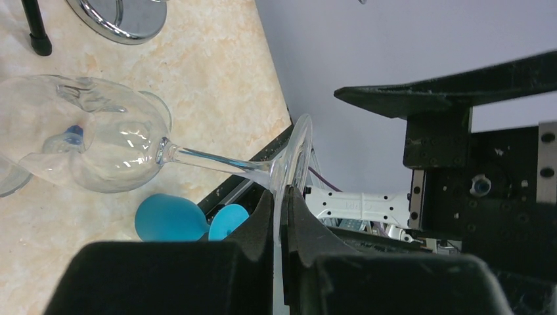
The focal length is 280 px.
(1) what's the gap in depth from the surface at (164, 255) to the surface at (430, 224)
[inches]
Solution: 6.9
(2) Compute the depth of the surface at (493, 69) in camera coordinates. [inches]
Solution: 6.6
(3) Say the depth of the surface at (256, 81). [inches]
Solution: 26.7
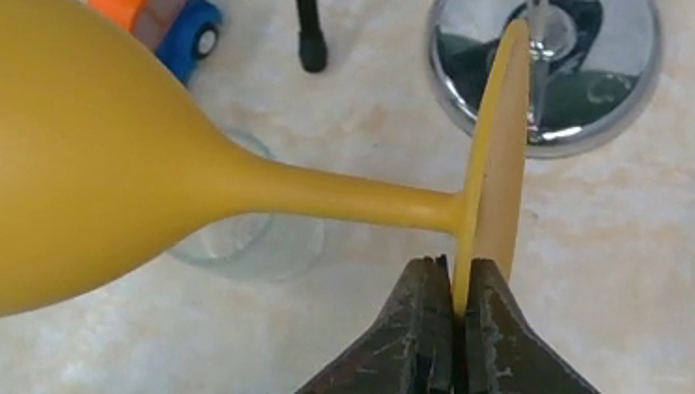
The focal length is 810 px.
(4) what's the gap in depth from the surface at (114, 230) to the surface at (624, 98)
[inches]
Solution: 12.0
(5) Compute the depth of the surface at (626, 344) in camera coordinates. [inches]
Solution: 17.6
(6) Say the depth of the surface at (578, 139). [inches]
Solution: 18.4
